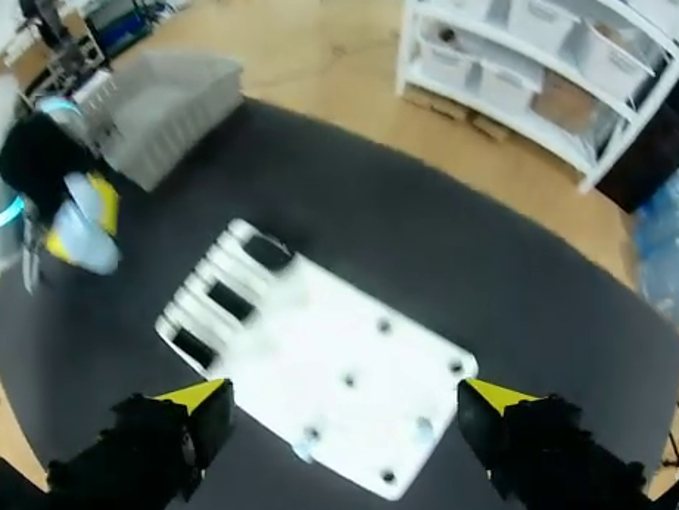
[INFO] range to the surface at x=190, y=445: 6.6 cm
[INFO] the surface at x=351, y=223 compared to the surface at x=366, y=55, nearer: The surface at x=351, y=223
[INFO] camera depth of the surface at x=438, y=338: 27.7 cm
